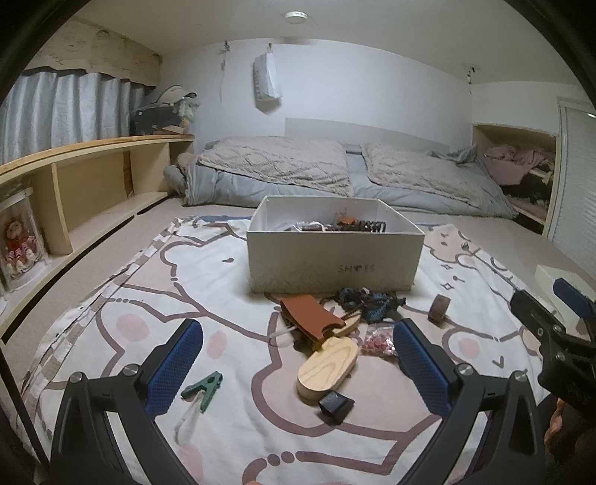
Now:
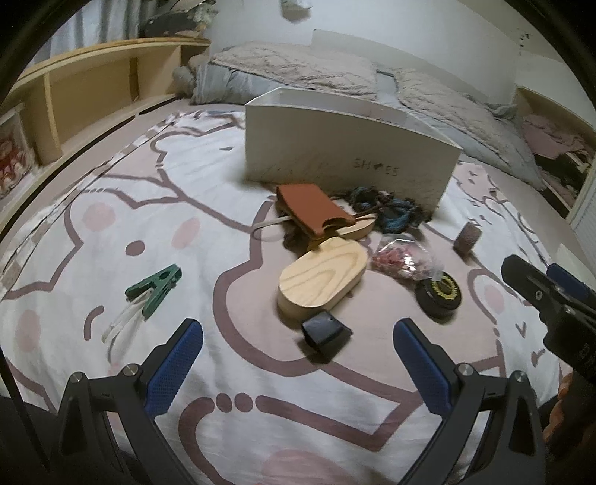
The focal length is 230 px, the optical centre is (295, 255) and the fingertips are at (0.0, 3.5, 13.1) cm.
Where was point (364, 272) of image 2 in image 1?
[357, 358]
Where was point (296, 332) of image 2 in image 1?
[315, 408]
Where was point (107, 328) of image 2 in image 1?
[178, 422]
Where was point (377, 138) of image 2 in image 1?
[354, 245]
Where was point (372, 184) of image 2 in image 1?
[355, 284]
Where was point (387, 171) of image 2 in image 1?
[366, 269]
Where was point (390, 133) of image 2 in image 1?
[364, 239]
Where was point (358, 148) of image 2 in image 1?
[340, 256]
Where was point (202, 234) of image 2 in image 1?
[230, 345]
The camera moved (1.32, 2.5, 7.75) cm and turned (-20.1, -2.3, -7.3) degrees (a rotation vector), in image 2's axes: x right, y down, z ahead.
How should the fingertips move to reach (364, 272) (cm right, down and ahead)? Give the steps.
Match in image 1: (357, 358)
Lens distortion: too large to triangulate
Estimated depth ≈ 19.3 cm
Right of the camera ≈ 6.0 cm
Down from the camera ≈ 1.4 cm
From the fingertips = (right, down, depth) - fingertips = (6.0, 1.4, 19.3) - (0.0, 3.5, 13.1) = (6.0, -2.1, 6.2) cm
Would the fingertips close on that exact spot? no
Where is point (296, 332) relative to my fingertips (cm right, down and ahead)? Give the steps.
Match in image 1: (315, 408)
Lens distortion: too large to triangulate
Estimated depth ≈ 15.8 cm
Right of the camera ≈ 0.0 cm
Down from the camera ≈ 5.5 cm
From the fingertips = (right, down, depth) - fingertips = (0.0, 5.5, 15.8) - (0.0, 3.5, 13.1) = (0.0, 2.0, 2.7) cm
Would the fingertips close on that exact spot? no
